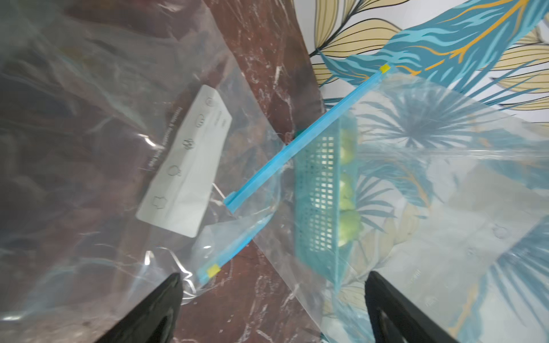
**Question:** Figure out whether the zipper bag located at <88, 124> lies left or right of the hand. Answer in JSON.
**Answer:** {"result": "left"}

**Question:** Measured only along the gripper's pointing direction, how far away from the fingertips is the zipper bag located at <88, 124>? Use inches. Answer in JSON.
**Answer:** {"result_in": 2.7}

